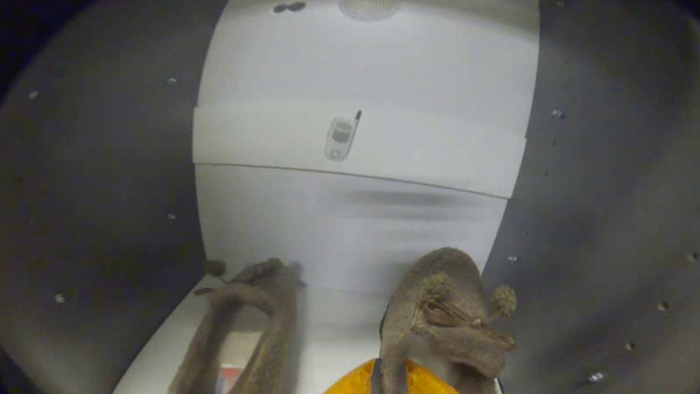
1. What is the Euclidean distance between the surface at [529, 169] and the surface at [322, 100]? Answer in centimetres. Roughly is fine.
22 centimetres
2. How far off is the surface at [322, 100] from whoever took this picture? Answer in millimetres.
273 millimetres
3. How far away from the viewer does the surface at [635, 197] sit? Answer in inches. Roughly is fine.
4 inches
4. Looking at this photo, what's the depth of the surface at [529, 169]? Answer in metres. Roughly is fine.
0.24 metres
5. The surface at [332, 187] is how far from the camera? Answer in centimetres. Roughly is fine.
30 centimetres
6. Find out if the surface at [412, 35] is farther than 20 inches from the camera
no
